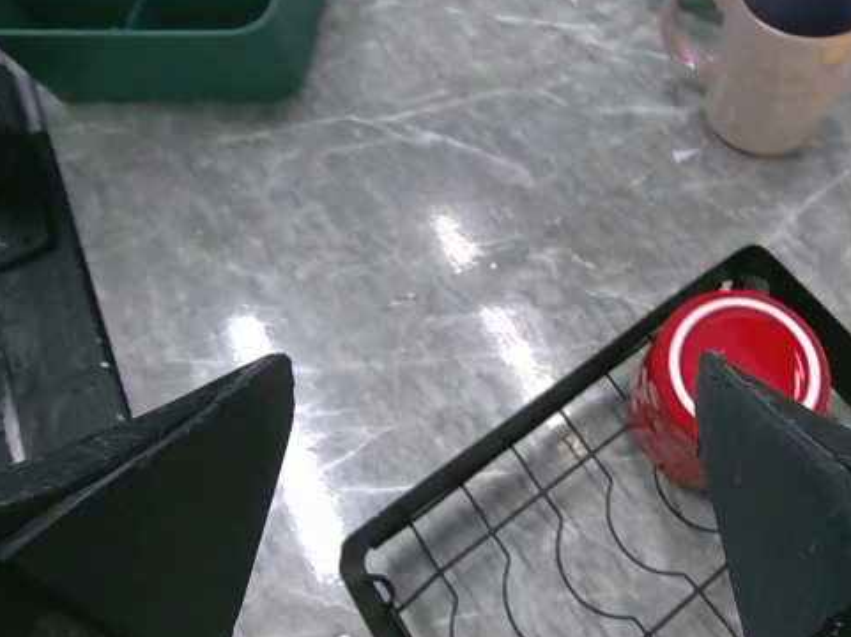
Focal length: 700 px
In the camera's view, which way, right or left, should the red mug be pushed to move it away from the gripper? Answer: right
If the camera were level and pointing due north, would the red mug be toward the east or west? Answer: east
